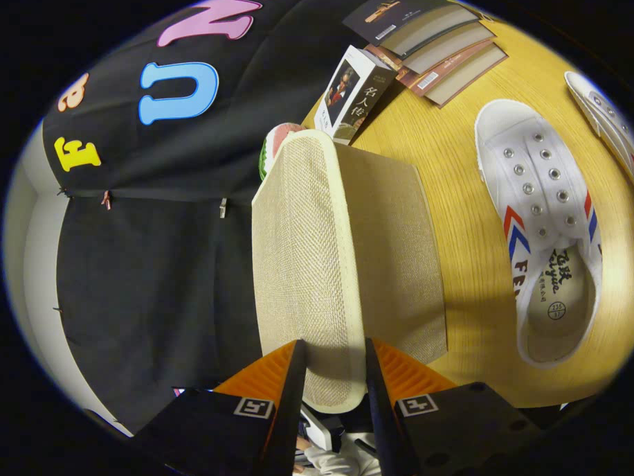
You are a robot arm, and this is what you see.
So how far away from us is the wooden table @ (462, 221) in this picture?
The camera is 8.6 inches from the wooden table @ (462, 221).
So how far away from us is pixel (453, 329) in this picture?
The camera is 8.7 inches from pixel (453, 329).
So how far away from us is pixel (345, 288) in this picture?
The camera is 5.2 inches from pixel (345, 288).
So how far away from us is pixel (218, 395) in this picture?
The camera is 2.5 inches from pixel (218, 395).
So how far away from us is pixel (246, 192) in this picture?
The camera is 44.8 inches from pixel (246, 192).
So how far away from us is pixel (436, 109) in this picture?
The camera is 9.1 inches from pixel (436, 109).
